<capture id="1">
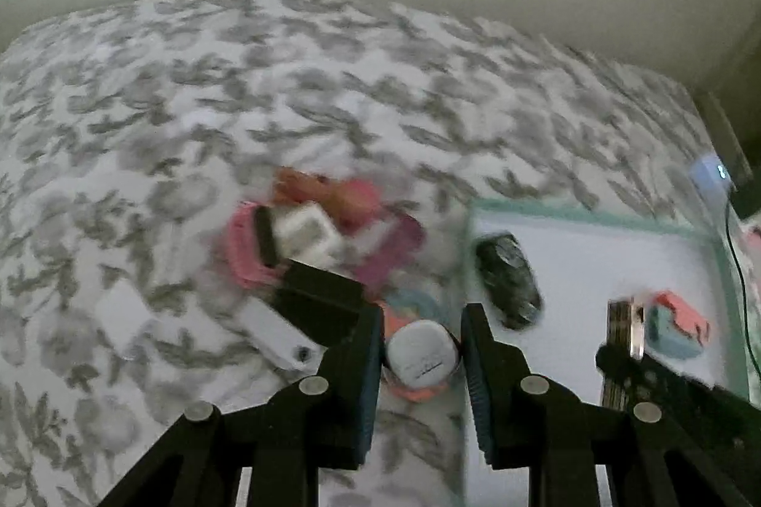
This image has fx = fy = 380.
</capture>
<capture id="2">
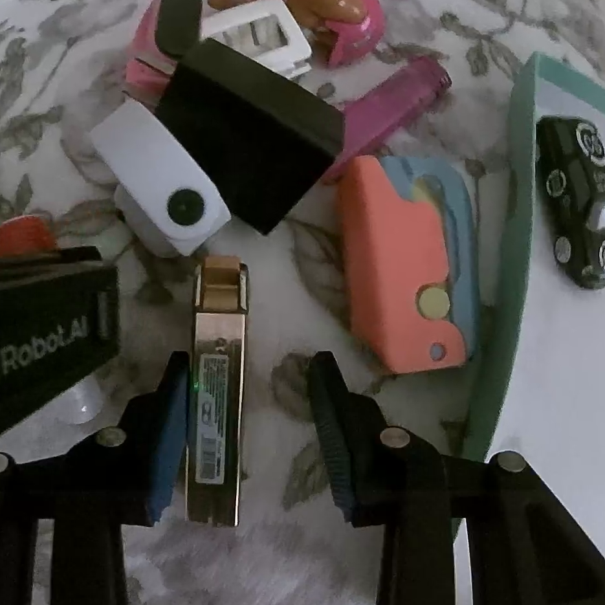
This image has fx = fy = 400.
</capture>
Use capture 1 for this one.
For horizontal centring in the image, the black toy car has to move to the left.
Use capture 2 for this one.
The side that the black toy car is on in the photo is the right.
